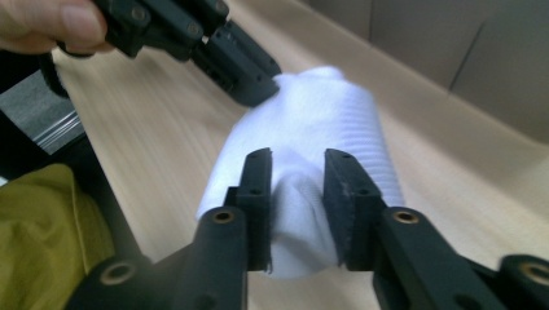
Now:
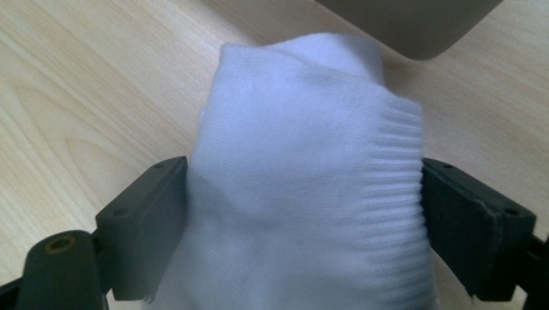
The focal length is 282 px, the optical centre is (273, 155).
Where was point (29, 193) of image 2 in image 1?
[200, 199]
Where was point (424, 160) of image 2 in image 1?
on the gripper
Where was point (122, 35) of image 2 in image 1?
hidden
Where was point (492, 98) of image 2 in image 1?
out of view
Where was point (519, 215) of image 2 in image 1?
on the gripper
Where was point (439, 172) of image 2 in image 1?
on the gripper
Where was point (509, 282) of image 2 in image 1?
on the gripper
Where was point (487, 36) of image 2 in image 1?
out of view
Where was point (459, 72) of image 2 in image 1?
out of view
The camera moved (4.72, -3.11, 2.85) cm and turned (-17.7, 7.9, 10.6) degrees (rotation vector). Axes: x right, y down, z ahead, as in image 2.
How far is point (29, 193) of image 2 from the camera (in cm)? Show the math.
Same point in image 1: (200, 199)
Lens distortion: small
With the camera's turn undone = (200, 199) rotated by (17.7, -7.9, -10.6) degrees = (159, 129)
Parallax in x = 159 - 29 = 130 px
Pixels from centre = 159 - 273 = -114 px
Depth = (focal length × move right - pixels from centre × move ahead) / parallax = (282 × 4.72 - (-114) × 2.85) / 130 = (1331.04 - (-324.9)) / 130 = 1655.94 / 130 = 12.7 cm
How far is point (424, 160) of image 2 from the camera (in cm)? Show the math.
Same point in image 1: it moves with the camera, so can't triangulate
Estimated depth ≈ 8.3 cm
